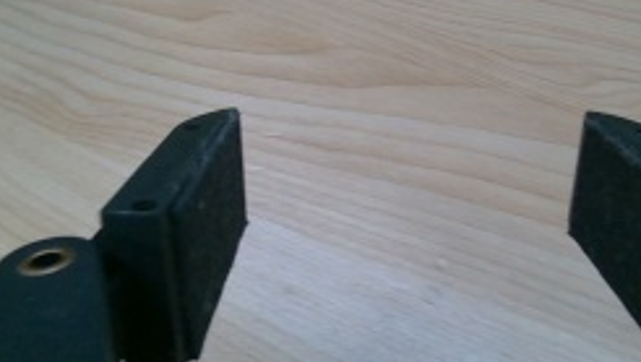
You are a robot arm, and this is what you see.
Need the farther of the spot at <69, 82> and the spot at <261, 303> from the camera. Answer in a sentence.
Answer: Of the two, the spot at <69, 82> and the spot at <261, 303>, the farther is the spot at <69, 82>.
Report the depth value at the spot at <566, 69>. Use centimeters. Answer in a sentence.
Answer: The image puts the spot at <566, 69> at a depth of 20.6 cm.
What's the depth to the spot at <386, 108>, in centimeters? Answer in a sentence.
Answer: By my estimate, the spot at <386, 108> is 19.4 cm from the camera.
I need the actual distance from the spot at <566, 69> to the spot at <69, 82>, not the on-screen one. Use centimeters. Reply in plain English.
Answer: Straight-line distance, the spot at <566, 69> to the spot at <69, 82>: 18.4 cm.
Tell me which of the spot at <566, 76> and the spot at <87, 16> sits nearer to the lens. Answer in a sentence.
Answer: Between the spot at <566, 76> and the spot at <87, 16>, the one more in the foreground is the spot at <566, 76>.
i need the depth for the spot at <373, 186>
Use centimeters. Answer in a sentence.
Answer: Relative to the camera, the spot at <373, 186> sits at a depth of 17.2 cm.
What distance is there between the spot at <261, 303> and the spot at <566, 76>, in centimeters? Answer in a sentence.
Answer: The spot at <566, 76> lies at a distance from the spot at <261, 303> of about 13.9 cm.
